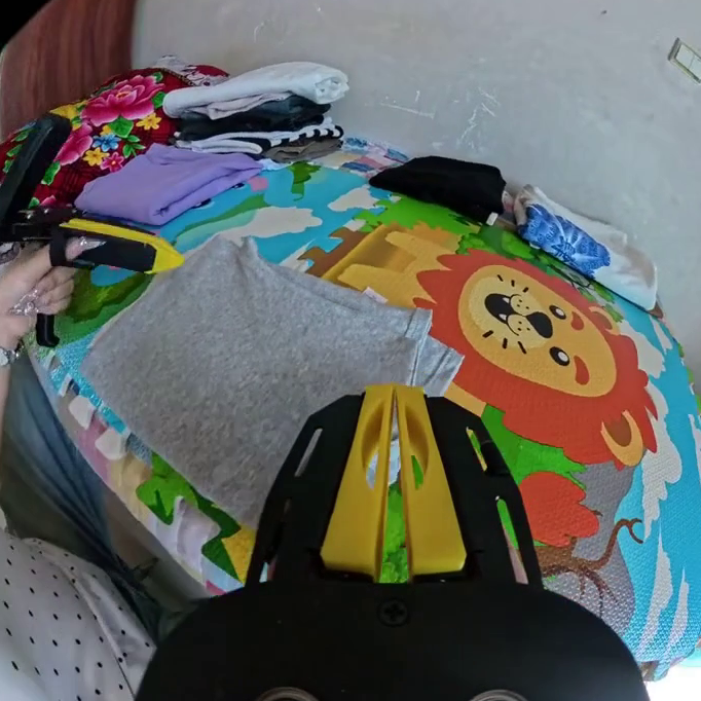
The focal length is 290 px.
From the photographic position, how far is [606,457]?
0.837 ft

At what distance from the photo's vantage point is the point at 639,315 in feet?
1.66

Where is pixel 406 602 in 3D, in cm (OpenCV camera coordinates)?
(0.9, 4.7, 4.0)

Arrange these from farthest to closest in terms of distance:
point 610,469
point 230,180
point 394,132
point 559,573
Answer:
point 394,132, point 230,180, point 610,469, point 559,573

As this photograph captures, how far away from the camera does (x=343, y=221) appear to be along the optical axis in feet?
1.81

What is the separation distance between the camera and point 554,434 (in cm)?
27.7

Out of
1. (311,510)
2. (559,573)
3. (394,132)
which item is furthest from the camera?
(394,132)

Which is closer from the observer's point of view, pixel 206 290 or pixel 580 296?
pixel 206 290

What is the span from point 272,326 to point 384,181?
0.56 metres

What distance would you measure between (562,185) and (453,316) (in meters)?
0.85

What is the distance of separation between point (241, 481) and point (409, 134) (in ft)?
3.81

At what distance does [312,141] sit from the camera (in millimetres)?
814

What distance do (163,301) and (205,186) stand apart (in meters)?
0.37

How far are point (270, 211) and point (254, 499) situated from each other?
1.788 feet

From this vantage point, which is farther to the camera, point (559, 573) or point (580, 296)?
point (580, 296)

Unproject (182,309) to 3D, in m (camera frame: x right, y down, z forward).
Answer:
(-0.222, -0.058, 0.351)

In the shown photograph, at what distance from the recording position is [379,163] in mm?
878

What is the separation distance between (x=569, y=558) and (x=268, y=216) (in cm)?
71.6

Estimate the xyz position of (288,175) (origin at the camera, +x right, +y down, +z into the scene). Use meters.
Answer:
(-0.178, -0.473, 0.710)

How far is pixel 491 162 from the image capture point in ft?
2.69

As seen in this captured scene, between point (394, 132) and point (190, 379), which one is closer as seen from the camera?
point (190, 379)

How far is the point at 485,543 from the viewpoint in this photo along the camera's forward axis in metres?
0.05

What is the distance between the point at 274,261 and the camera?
447 millimetres
